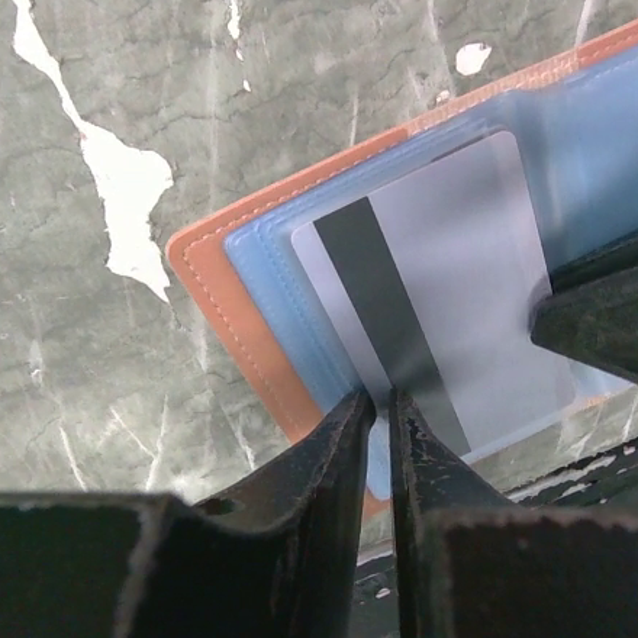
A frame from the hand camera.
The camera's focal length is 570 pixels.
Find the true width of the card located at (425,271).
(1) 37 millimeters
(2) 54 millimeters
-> (2) 54 millimeters
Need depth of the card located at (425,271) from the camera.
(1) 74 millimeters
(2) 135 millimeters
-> (2) 135 millimeters
